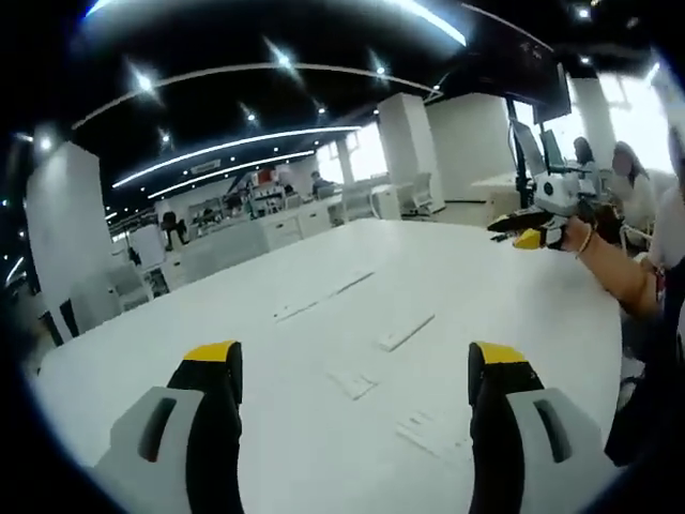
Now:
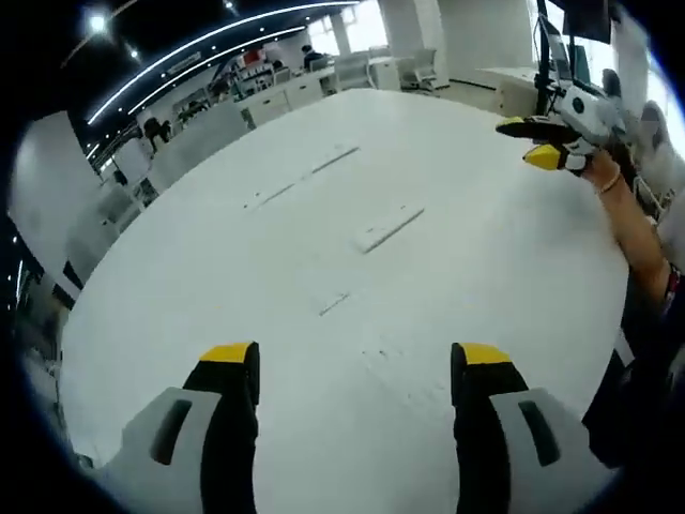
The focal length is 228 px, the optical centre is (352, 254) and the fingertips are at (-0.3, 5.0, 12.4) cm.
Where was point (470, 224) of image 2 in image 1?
[475, 318]
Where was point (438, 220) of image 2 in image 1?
[450, 319]
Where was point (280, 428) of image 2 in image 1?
[315, 488]
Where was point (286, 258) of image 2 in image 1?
[317, 358]
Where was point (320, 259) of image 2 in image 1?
[349, 358]
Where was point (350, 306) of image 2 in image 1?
[380, 391]
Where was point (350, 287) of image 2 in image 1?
[378, 377]
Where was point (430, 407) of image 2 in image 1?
[460, 454]
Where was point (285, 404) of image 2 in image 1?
[322, 470]
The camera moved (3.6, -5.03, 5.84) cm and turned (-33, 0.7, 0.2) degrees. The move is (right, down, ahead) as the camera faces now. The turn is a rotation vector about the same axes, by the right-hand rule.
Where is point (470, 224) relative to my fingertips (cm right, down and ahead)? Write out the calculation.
In image 1: (475, 318)
Lens distortion: too large to triangulate
Estimated depth ≈ 29.6 cm
Right of the camera ≈ 17.0 cm
Down from the camera ≈ -4.4 cm
Offset = (right, down, depth) - fingertips = (17.0, -4.4, 29.6) - (-0.3, 5.0, 12.4) = (17.3, -9.4, 17.2) cm
If I closed now, would that point be between the fingertips? no
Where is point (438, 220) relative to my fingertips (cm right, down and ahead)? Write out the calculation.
In image 1: (450, 319)
Lens distortion: too large to triangulate
Estimated depth ≈ 31.5 cm
Right of the camera ≈ 12.6 cm
Down from the camera ≈ -5.0 cm
Offset = (right, down, depth) - fingertips = (12.6, -5.0, 31.5) - (-0.3, 5.0, 12.4) = (12.9, -10.0, 19.1) cm
If I closed now, would that point be between the fingertips? no
